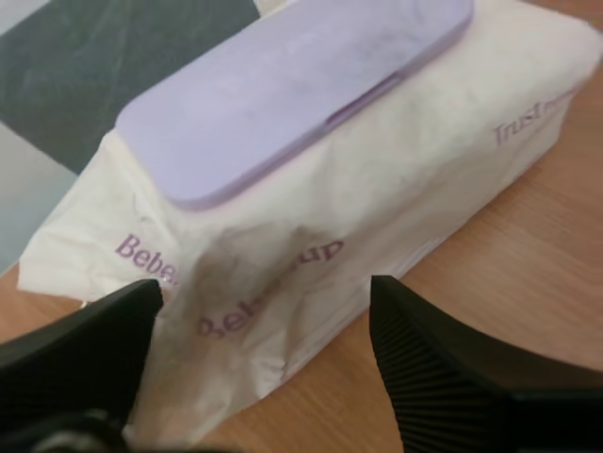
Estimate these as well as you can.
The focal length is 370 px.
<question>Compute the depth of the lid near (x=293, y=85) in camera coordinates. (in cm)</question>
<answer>approximately 10.8 centimeters</answer>
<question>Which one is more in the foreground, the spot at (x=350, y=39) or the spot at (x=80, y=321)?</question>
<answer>the spot at (x=80, y=321)</answer>
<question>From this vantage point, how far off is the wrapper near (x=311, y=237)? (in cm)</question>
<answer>approximately 9.7 centimeters</answer>
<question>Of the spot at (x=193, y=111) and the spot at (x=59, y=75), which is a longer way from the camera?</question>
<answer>the spot at (x=59, y=75)</answer>
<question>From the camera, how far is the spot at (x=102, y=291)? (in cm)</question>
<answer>approximately 12.0 centimeters</answer>
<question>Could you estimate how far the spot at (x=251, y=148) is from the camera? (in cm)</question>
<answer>approximately 9.6 centimeters</answer>
